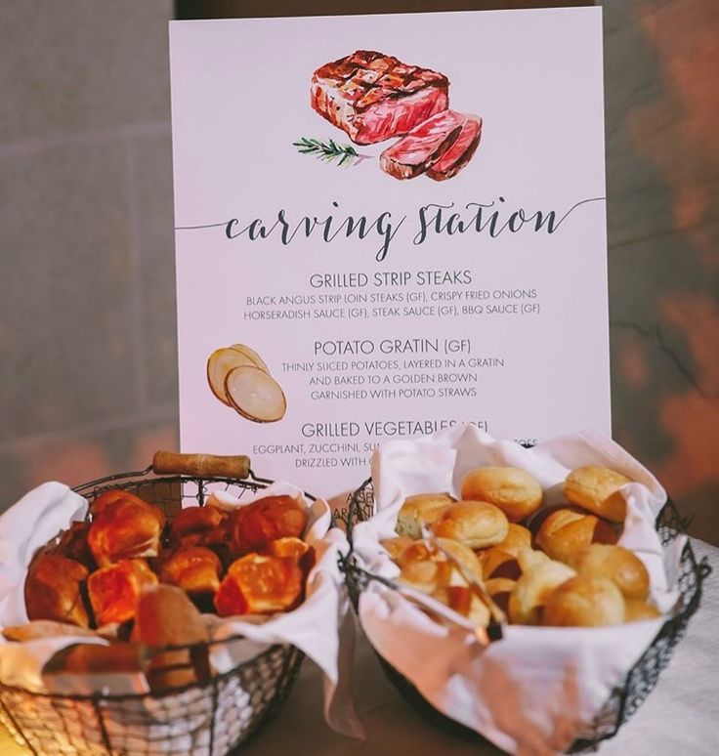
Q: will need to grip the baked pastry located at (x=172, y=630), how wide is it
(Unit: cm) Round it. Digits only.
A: 4
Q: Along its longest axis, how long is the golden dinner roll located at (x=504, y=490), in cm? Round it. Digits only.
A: 5
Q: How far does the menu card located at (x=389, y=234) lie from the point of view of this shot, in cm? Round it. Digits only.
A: 100
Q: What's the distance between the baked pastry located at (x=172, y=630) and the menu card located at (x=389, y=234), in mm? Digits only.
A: 385
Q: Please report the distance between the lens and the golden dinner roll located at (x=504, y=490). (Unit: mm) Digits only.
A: 883
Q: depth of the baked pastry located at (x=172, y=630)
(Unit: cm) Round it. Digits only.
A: 74
